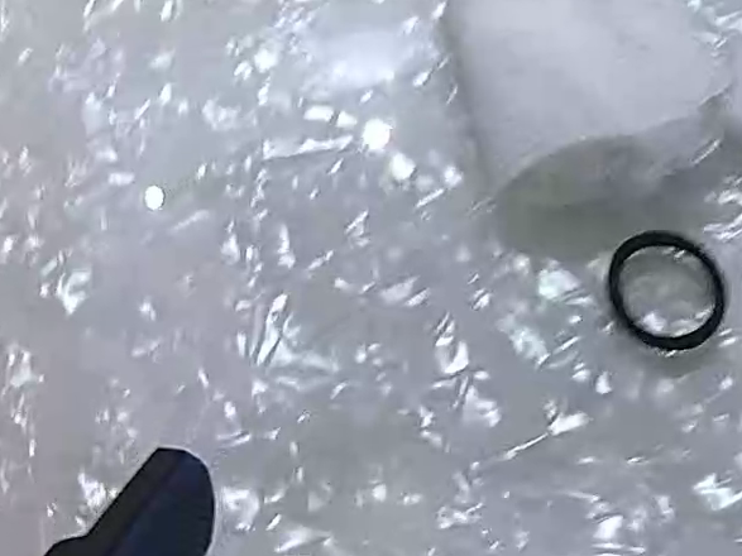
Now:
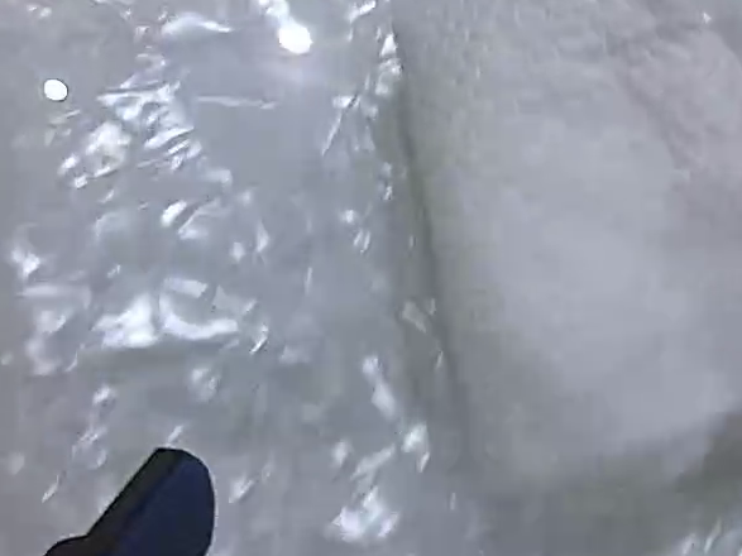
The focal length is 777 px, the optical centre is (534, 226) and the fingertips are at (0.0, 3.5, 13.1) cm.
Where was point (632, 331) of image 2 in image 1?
[578, 102]
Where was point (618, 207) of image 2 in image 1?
[567, 44]
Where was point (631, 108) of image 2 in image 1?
out of view
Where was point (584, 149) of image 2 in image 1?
[546, 17]
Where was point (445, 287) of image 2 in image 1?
[472, 100]
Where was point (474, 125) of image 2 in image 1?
[482, 9]
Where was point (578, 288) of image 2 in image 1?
[545, 84]
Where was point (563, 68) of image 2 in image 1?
out of view
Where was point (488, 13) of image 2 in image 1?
out of view
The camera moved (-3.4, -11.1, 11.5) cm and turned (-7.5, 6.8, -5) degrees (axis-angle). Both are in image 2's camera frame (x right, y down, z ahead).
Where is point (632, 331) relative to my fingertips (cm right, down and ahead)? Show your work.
Match in image 1: (578, 102)
Lens distortion: small
With the camera's turn undone = (578, 102) rotated by (7.5, -6.8, 5) degrees = (501, -5)
Shift in y = -5 − 331 = -336 px
Pixels from centre = -5 − 226 = -231 px
Depth = (focal length × move down − pixels from centre × move ahead) / shift = (777 × (-11.1) − (-231) × 11.5) / (-336) = (-8624.7 − (-2656.5)) / (-336) = -5968.2 / (-336) = 17.8 cm
Right of the camera = (x − centre x) × depth / focal length = (632 − 534) × 17.8 / 777 = 2.2 cm
Down from the camera = (y − centre y) × depth / focal length = (331 − 226) × 17.8 / 777 = 2.4 cm
Offset = (right, down, depth) − fingertips = (2.2, 2.4, 17.8) − (0.0, 3.5, 13.1) = (2.2, -1.1, 4.7) cm
If I closed now, would that point be between the fingertips? no
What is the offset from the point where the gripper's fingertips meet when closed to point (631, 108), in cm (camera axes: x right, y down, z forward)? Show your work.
Match in image 1: out of view, so can't triangulate
Depth by eye ≈ 18.5 cm
Right of the camera = (x − centre x) × depth / focal length = (631 − 534) × 18.5 / 777 = 2.3 cm
Down from the camera = (y − centre y) × depth / focal length = (108 − 226) × 18.5 / 777 = -2.8 cm
Offset = (right, down, depth) − fingertips = (2.3, -2.8, 18.5) − (0.0, 3.5, 13.1) = (2.3, -6.3, 5.4) cm
If I closed now, would that point be between the fingertips? no
